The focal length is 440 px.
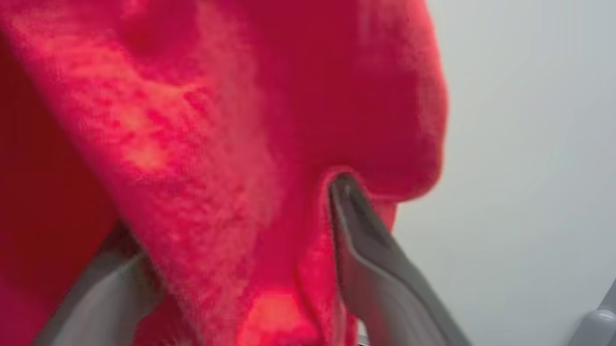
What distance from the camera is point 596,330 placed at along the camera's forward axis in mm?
633

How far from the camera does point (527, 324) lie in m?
0.664

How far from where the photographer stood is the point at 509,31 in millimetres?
504

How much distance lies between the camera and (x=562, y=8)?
48.6cm

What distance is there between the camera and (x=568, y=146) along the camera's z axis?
0.551m

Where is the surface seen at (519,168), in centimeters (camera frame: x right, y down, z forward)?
(24.9, -0.6, 57.0)

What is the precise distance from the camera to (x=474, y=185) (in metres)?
0.587

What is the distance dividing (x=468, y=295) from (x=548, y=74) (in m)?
0.314

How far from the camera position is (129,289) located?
3.06 inches

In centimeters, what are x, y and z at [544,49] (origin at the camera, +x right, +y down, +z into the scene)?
(25.1, -13.3, 50.7)

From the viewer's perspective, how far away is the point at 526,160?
0.565 meters

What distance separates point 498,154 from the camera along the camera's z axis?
22.27 inches

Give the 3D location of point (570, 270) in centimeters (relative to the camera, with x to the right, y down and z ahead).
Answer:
(32.9, 12.3, 61.8)
